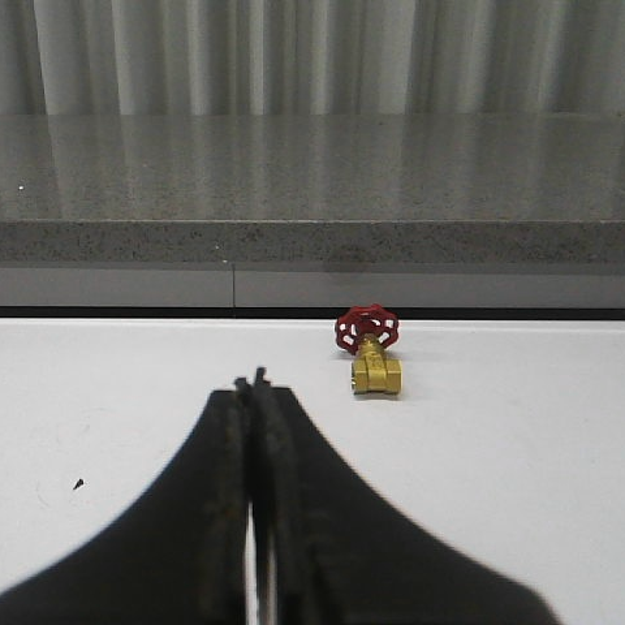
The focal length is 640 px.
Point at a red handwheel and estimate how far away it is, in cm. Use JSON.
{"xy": [363, 319], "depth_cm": 51.3}
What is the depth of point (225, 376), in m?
0.510
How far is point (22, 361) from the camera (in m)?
0.539
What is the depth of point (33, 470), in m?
0.411
